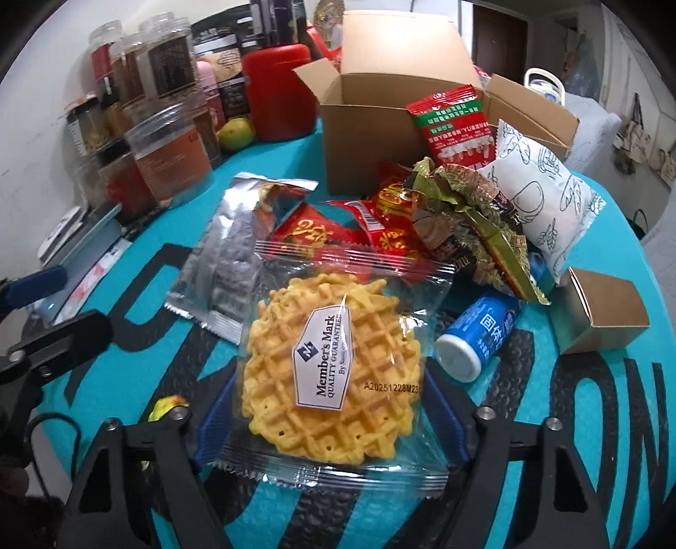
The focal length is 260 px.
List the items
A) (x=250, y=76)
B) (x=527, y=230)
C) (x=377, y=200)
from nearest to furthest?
(x=527, y=230) < (x=377, y=200) < (x=250, y=76)

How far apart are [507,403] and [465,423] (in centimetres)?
7.0

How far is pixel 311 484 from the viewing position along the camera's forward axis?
0.277 ft

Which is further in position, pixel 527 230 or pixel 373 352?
pixel 527 230

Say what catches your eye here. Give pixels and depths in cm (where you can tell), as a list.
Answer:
- green-gold wrapper (477,220): 11.1 cm
- lime (237,133): 31.3 cm
- wrapped yellow waffle (333,362): 9.0 cm
- small cardboard box (599,312)
- white pillow pack (545,198): 10.9 cm
- blue tube (477,338): 10.4 cm

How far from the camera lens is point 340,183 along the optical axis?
0.221 m

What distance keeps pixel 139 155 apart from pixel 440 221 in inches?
11.48

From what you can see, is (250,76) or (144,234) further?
(250,76)

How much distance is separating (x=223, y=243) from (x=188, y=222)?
12.3cm

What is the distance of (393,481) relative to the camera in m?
0.082

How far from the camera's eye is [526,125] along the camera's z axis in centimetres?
19.8

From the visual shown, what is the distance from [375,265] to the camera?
0.416ft

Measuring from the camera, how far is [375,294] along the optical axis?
0.118 meters

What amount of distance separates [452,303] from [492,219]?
0.059 m

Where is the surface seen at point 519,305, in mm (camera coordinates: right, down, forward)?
(102, 9, 116)

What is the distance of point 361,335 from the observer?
102mm

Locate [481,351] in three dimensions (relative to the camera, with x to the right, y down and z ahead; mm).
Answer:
(68, 28, 102)

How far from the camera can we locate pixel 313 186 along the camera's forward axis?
18.1cm
